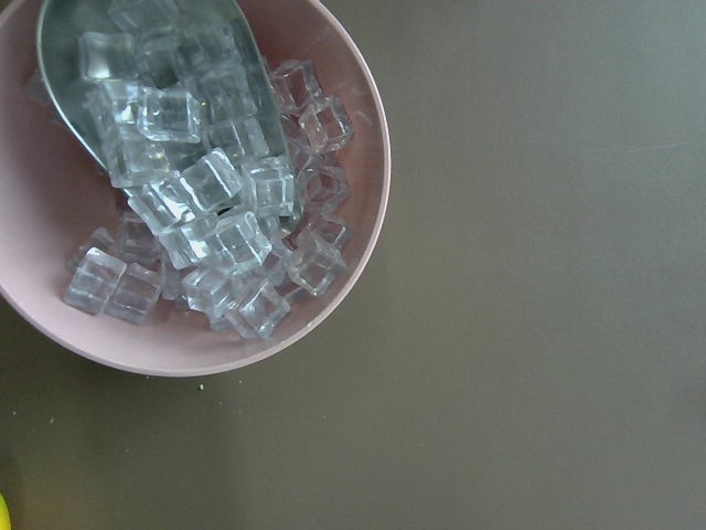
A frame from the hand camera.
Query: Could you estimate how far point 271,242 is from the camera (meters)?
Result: 0.258
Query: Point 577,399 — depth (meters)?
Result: 0.354
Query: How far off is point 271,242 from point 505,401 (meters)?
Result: 0.202
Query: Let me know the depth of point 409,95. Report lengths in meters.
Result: 0.333
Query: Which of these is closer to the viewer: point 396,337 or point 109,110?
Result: point 109,110
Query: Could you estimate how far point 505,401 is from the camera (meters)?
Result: 0.351
